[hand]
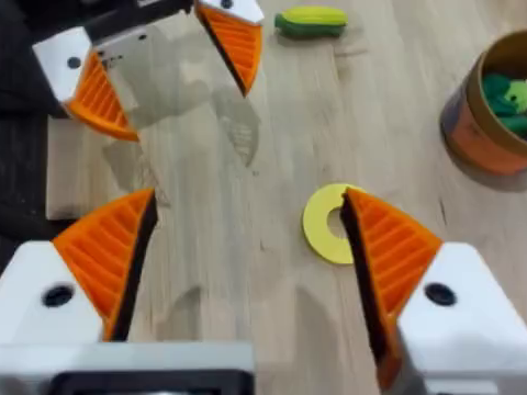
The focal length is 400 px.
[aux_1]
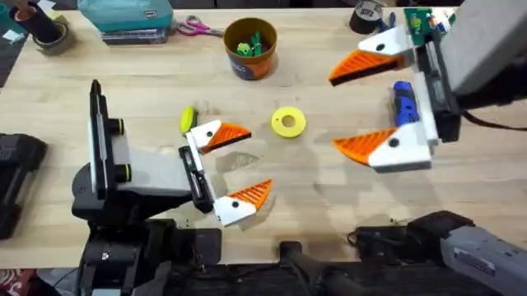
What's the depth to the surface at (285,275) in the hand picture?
about 440 mm
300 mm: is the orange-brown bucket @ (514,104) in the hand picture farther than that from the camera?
yes
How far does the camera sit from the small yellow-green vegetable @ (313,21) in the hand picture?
about 496 mm
